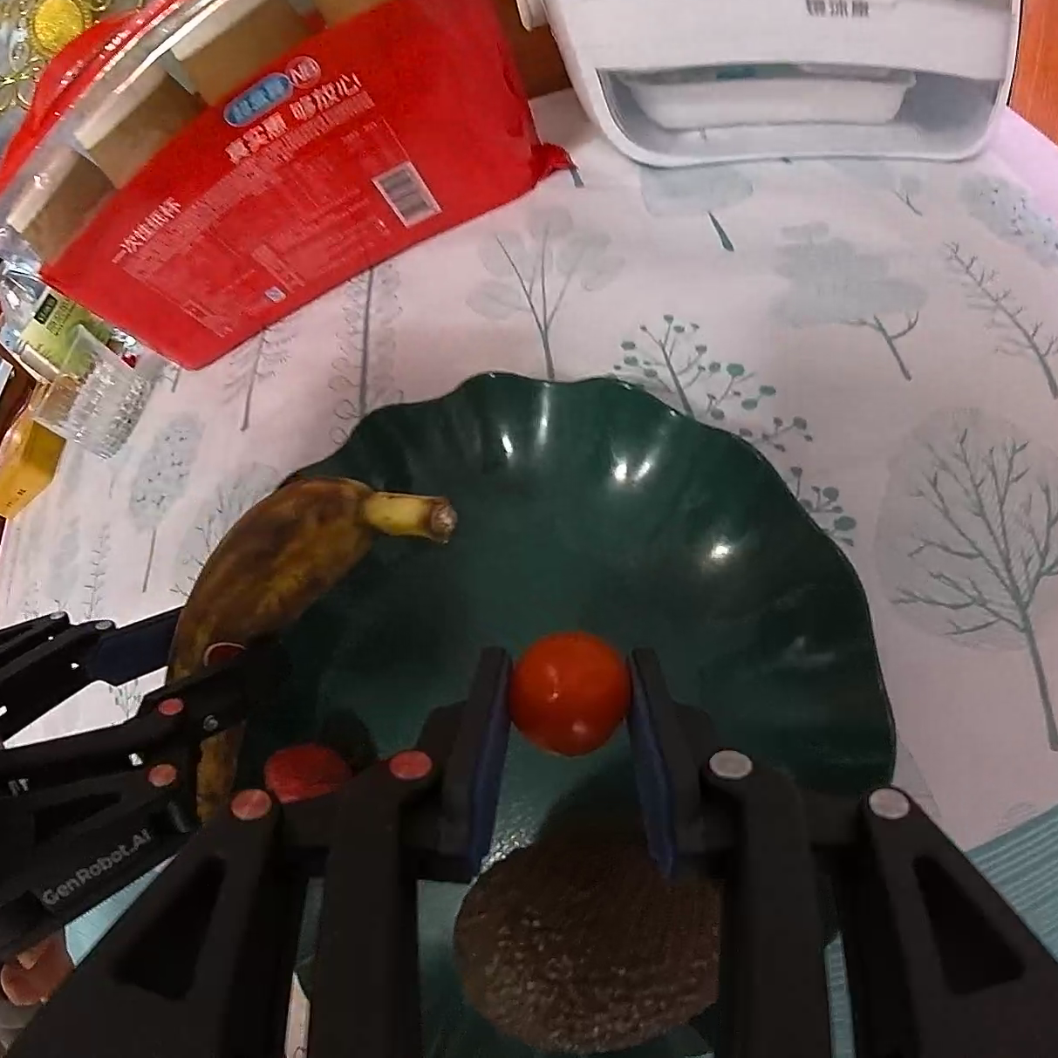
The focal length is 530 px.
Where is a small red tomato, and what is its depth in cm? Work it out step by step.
Position in the image: (567, 697)
Edges: (521, 656), (617, 727)
Size in pixels = sqrt((617 - 521)^2 + (727 - 656)^2) = 119 px
True size: about 2.5 cm
Depth = focal length * true size / size in pixels = 530 * 2.5 / 119 = 11.1 cm
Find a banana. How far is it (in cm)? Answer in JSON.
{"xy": [291, 548], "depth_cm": 13.9}
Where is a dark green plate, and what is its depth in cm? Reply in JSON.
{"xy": [625, 520], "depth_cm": 16.4}
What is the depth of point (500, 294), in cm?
23.5
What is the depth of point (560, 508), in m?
0.17
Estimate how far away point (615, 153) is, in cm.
26.0
